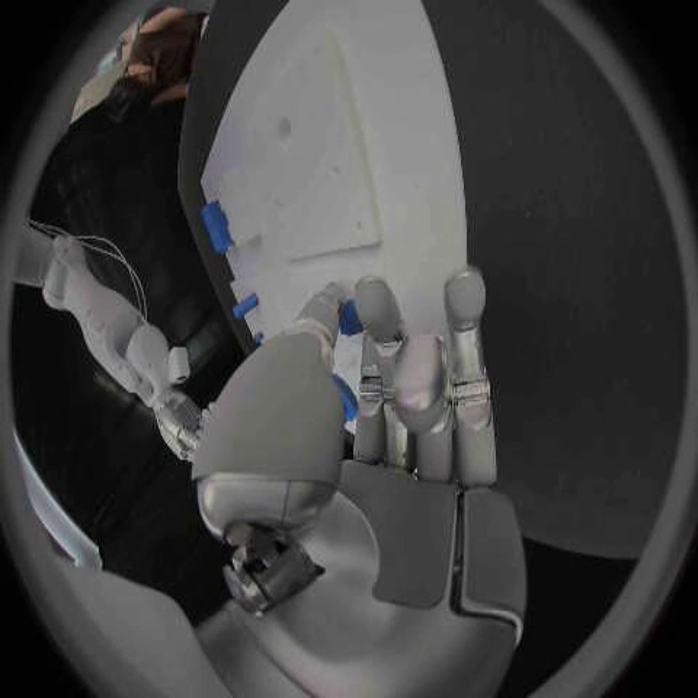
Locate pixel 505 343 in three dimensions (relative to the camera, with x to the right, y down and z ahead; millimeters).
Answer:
(92, -2, 96)

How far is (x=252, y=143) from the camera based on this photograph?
0.127 meters

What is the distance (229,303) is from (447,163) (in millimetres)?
557

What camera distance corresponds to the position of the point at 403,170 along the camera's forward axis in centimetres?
8.6

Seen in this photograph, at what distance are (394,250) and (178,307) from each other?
956 mm

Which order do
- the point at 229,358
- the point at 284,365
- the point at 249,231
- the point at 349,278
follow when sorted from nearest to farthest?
the point at 284,365
the point at 349,278
the point at 249,231
the point at 229,358

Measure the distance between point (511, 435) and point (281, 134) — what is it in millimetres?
255

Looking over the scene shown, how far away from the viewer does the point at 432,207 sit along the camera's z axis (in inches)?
3.44

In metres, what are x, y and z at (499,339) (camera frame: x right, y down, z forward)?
(0.089, -0.004, 0.098)

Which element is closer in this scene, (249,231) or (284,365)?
(284,365)

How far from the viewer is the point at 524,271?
2.87 inches

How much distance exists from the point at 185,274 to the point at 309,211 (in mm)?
854

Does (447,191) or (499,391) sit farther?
(499,391)

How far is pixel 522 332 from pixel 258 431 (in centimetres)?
12.8

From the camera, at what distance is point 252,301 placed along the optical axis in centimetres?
24.4

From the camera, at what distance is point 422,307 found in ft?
0.392

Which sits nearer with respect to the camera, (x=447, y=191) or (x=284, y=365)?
(x=284, y=365)

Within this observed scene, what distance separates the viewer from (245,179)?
15.5 centimetres

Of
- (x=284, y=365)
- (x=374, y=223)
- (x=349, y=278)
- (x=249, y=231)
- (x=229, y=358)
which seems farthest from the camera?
(x=229, y=358)

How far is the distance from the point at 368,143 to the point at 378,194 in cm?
2.5

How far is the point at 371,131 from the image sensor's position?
0.084m

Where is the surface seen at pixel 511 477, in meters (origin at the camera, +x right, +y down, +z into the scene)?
(0.151, 0.098, 0.134)

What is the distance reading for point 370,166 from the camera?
3.71 inches
